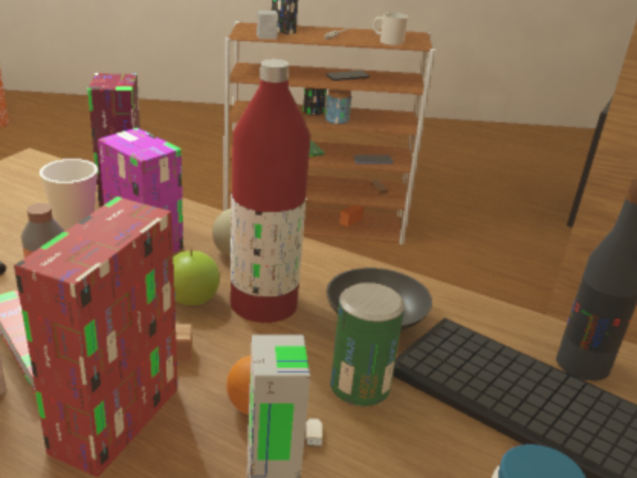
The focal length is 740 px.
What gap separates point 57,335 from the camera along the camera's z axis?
60.1 centimetres

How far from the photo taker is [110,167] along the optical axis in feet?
3.26

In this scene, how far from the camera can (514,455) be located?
58.7 cm

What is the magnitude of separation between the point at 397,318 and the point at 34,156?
844mm

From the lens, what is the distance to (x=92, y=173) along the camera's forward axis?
1.08m

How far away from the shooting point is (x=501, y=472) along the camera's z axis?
0.57m

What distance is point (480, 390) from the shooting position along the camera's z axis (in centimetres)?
81.2

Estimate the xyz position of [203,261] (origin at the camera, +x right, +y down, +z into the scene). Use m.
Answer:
(-0.143, 0.028, 0.911)

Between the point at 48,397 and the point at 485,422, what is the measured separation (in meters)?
0.45

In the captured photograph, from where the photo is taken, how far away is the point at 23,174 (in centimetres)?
123.4

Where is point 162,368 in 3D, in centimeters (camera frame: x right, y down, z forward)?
(-16.1, 13.4, 74.5)

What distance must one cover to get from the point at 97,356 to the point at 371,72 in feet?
7.77

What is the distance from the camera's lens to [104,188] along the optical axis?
1.02 m

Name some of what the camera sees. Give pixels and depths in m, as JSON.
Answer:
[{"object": "bottle", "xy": [610, 287], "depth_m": 0.812}]
